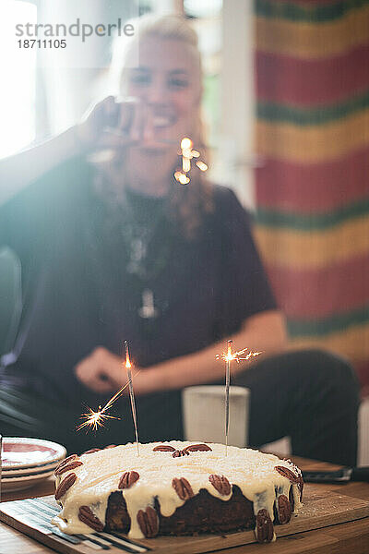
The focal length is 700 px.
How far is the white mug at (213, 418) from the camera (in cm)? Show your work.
Endpoints: (182, 416), (248, 416)
Real span ~ 8.4 cm
Apparent span = 248 - 182 = 66 px
Depth = focal length * real span / apparent span = 700 * 8.4 / 66 = 89.1 cm
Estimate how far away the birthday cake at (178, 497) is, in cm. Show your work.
Endpoints: (55, 487), (303, 494)
Real span ~ 20.3 cm
Apparent span = sqrt((303 - 55)**2 + (494 - 487)**2) = 248 px
Depth = focal length * real span / apparent span = 700 * 20.3 / 248 = 57.3 cm
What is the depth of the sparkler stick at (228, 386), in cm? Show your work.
Endpoints: (228, 341), (226, 454)
Real span ~ 11.3 cm
Apparent span = sqrt((228 - 226)**2 + (454 - 341)**2) = 113 px
Depth = focal length * real span / apparent span = 700 * 11.3 / 113 = 70.0 cm
